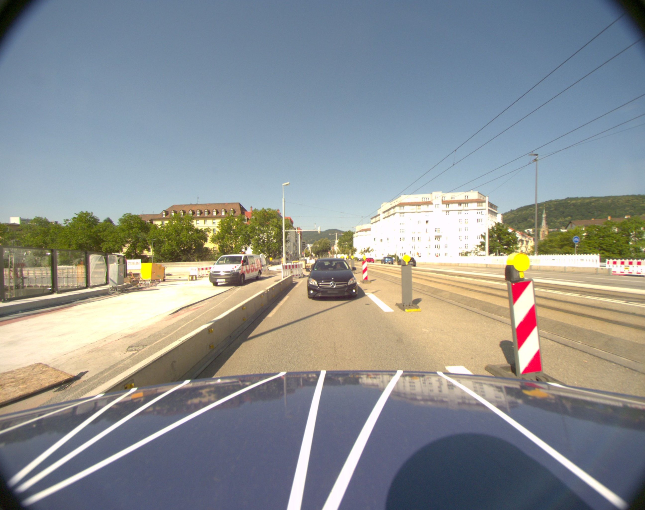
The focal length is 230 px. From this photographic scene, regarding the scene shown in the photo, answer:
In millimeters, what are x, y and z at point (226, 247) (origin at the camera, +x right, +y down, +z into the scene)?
(-30239, -3034, 70679)

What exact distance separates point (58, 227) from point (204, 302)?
341 feet

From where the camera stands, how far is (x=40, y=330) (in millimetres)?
5780

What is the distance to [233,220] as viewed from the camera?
68.8 meters

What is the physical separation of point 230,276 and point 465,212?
3294 inches

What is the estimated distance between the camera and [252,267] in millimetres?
15886

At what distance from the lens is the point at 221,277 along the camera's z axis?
1316cm

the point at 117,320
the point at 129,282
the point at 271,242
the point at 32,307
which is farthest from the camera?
the point at 271,242

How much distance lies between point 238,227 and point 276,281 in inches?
2071

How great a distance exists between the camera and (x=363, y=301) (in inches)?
313

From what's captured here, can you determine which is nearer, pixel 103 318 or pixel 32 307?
pixel 103 318

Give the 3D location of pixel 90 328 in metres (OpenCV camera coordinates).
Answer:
(-6.16, 1.86, 5.98)

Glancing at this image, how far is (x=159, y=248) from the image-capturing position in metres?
63.1

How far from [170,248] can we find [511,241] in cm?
9043

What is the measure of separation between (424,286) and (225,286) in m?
11.8

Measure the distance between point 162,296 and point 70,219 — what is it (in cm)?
9086

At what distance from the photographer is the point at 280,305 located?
7.78 m

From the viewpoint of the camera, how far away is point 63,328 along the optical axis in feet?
19.3

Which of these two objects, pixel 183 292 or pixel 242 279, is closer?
pixel 183 292

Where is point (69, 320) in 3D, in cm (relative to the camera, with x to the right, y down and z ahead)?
(-749, 185, 667)

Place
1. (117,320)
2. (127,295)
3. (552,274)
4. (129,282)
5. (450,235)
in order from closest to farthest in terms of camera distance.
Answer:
(117,320), (127,295), (129,282), (552,274), (450,235)

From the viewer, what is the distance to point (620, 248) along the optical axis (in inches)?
1939

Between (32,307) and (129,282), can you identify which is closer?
(32,307)
